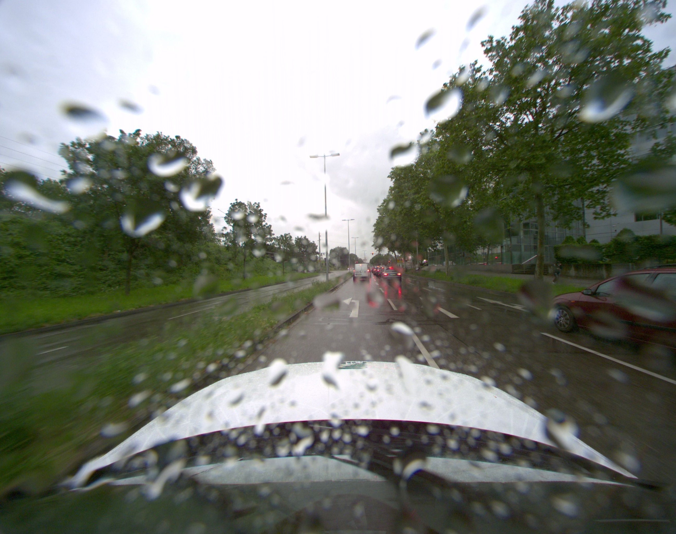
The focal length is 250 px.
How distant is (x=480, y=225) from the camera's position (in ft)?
77.9

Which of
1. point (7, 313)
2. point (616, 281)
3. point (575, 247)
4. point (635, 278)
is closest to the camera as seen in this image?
point (635, 278)

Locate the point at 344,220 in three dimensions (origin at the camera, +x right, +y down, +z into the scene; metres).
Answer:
(0.32, -8.43, 47.61)

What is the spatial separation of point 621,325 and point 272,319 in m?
6.61

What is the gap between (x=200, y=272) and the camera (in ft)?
94.7

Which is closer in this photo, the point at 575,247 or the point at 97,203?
the point at 97,203

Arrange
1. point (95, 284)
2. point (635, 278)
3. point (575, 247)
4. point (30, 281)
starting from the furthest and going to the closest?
point (575, 247)
point (95, 284)
point (30, 281)
point (635, 278)

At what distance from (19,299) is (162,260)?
21.5 ft

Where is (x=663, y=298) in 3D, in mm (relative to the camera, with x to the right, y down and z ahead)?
(4897, 504, 3864)

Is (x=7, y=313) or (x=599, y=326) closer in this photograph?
(x=599, y=326)

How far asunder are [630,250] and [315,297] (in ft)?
73.4

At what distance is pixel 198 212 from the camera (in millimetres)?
15592

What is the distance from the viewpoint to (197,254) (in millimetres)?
33058

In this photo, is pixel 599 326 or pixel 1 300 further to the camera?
pixel 1 300

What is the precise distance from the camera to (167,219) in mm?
14136

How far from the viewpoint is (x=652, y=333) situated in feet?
12.9

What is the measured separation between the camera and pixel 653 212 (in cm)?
885

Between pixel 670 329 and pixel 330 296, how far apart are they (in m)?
10.6

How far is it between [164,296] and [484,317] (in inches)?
603

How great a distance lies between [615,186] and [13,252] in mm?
30773

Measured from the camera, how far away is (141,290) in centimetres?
1605

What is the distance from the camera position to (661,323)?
3.81m

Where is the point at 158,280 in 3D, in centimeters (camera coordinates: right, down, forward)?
(-1569, 128, 2158)
